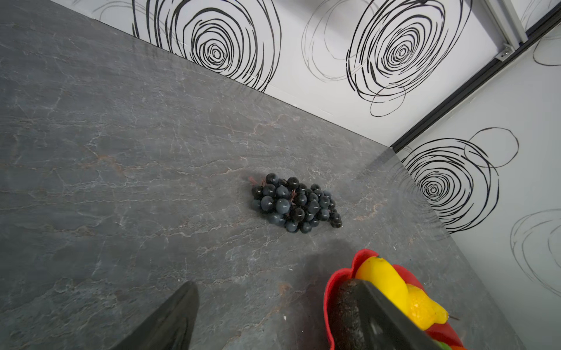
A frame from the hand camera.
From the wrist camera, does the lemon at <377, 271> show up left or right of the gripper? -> right
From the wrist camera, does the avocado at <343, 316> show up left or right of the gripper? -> right
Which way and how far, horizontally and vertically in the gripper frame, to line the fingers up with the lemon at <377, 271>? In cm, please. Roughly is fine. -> right: 12; down: 12
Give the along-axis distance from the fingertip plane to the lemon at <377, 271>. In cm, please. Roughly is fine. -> 11
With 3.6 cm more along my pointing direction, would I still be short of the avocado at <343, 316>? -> yes
